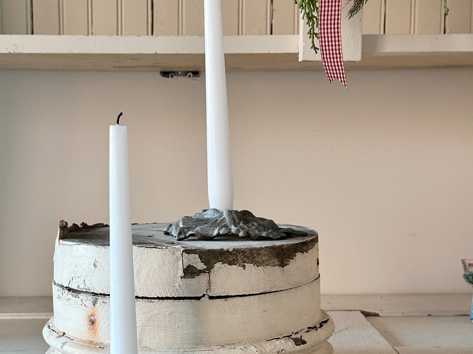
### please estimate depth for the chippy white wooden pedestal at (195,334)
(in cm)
89.0 cm

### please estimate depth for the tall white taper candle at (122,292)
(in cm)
83.1 cm

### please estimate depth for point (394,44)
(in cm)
126.0 cm

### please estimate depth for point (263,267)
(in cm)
90.2 cm

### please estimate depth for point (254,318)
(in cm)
90.4 cm

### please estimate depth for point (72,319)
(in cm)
93.1 cm

